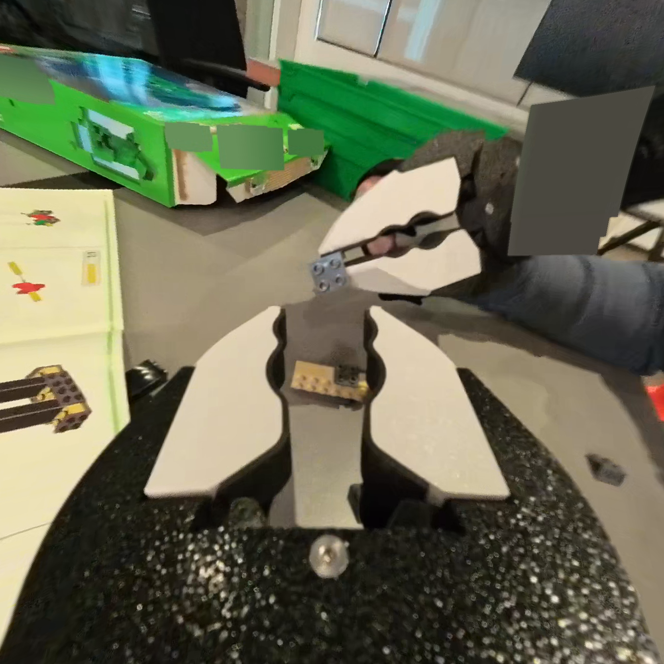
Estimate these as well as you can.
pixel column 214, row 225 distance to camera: 33.0 centimetres
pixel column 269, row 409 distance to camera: 8.0 centimetres
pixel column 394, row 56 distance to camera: 327.5 centimetres
